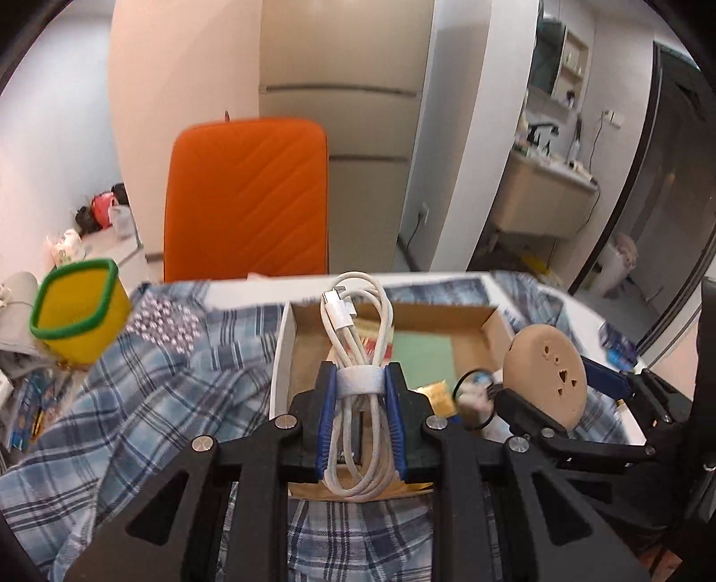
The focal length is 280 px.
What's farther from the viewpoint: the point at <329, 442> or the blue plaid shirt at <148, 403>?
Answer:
The blue plaid shirt at <148, 403> is more distant.
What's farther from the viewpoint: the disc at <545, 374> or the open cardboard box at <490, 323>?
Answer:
The open cardboard box is more distant.
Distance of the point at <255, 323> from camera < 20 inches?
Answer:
Yes.
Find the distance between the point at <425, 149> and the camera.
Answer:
Maybe 1243 millimeters.
